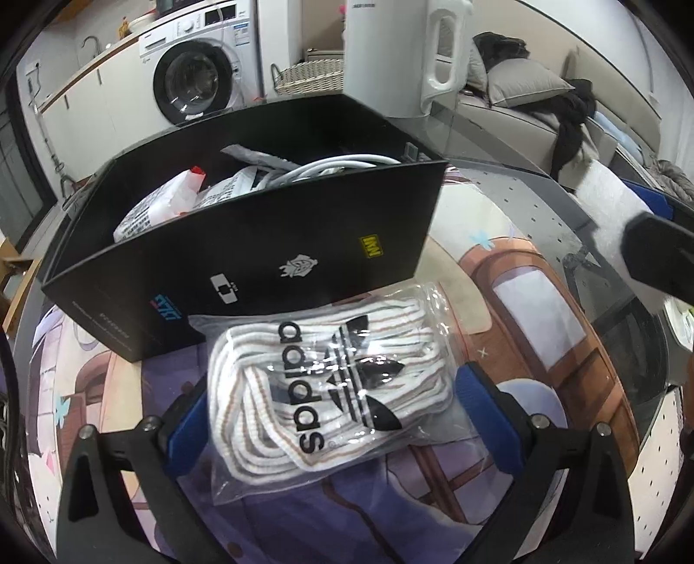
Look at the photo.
the spot at [512, 294] depth (from camera):
14 centimeters
camera depth of the spot at [538, 308]:
14 centimeters
nearer of the spot at [350, 139] and the spot at [490, 431]:
The spot at [490, 431]
